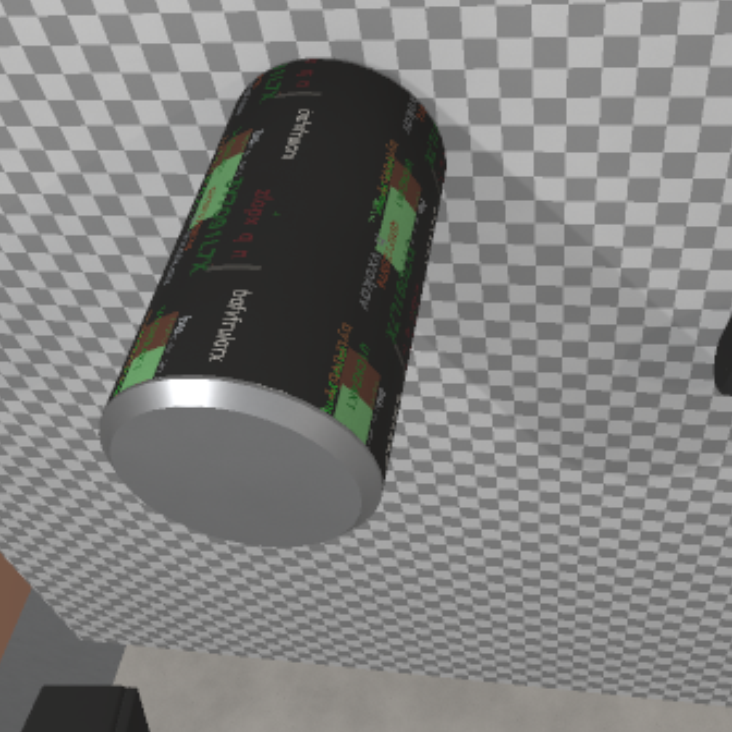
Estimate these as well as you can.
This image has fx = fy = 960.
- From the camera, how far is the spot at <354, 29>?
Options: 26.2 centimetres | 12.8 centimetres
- 26.2 centimetres
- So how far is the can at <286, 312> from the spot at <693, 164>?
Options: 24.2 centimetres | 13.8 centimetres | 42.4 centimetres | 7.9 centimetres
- 13.8 centimetres
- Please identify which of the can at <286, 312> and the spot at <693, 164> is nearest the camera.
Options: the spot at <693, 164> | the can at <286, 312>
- the can at <286, 312>
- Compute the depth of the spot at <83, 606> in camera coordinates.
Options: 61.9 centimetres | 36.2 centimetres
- 61.9 centimetres
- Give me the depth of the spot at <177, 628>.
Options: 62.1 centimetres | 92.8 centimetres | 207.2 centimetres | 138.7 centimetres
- 62.1 centimetres
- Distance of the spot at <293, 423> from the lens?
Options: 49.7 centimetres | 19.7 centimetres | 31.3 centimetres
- 19.7 centimetres
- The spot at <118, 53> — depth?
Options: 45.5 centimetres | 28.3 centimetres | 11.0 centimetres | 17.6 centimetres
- 28.3 centimetres
